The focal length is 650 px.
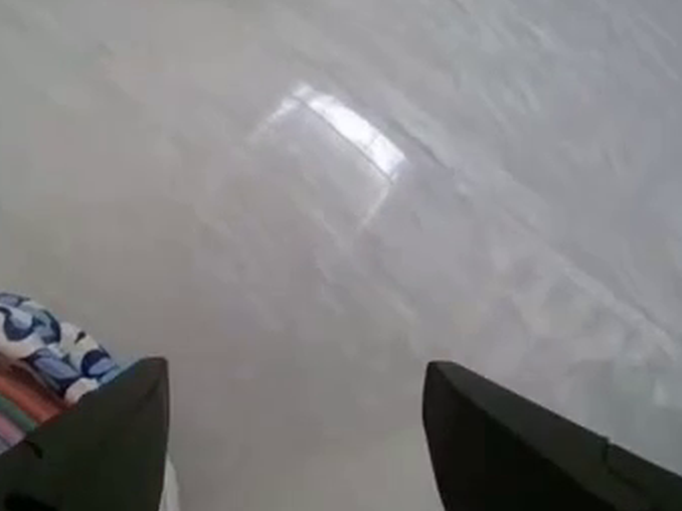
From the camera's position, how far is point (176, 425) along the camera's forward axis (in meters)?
0.270

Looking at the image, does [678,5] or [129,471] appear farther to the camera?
[678,5]

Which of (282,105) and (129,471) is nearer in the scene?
(129,471)

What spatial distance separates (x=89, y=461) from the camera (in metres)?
0.066

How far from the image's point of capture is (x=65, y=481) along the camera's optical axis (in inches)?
2.40

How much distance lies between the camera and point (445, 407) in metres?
0.098

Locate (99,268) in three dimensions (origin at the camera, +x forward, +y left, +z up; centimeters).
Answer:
(27.7, 10.6, -0.6)

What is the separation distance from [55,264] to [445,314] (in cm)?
16.9

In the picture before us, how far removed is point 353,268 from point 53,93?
15.6 centimetres

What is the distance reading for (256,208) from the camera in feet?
0.921

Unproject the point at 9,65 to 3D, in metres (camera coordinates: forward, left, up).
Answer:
(0.286, 0.153, 0.088)

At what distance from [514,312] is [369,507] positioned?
98mm

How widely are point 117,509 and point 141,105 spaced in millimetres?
241

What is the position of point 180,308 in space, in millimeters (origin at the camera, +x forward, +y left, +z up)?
(275, 69, -23)

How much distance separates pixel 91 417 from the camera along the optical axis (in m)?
0.077

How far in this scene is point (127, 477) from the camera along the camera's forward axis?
76 mm

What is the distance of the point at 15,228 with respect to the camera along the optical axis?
10.95 inches

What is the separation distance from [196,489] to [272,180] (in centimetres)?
13.5

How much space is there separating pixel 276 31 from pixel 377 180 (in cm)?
7.9

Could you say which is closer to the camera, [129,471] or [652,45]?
[129,471]

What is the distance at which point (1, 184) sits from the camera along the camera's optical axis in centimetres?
28.0
